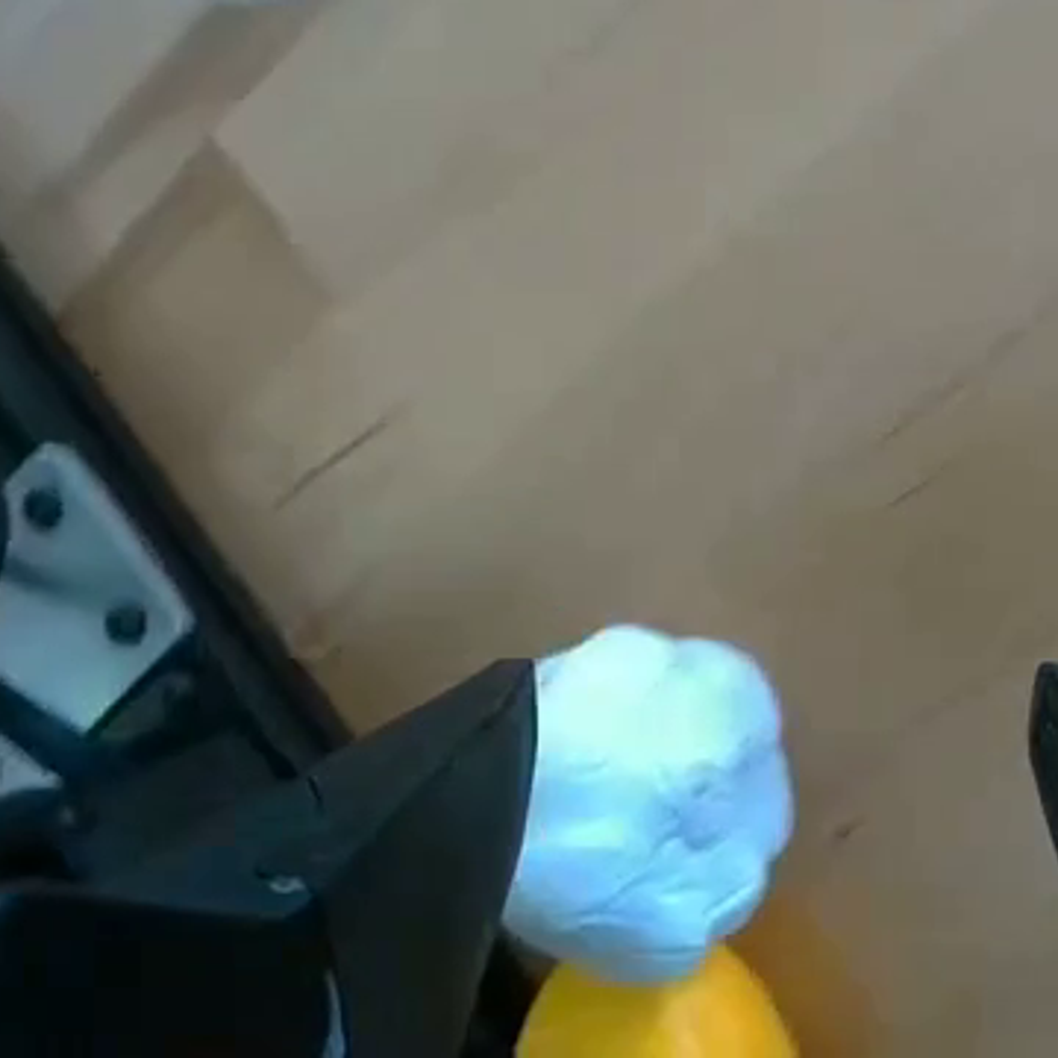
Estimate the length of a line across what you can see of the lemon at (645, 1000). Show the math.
Actual span ≈ 4.6 cm
Endpoints: (533, 1000), (774, 1000)
Apparent span = 774 − 533 = 241 px
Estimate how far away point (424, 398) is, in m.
0.206
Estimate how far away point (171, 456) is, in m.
0.223
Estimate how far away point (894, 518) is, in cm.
18.5
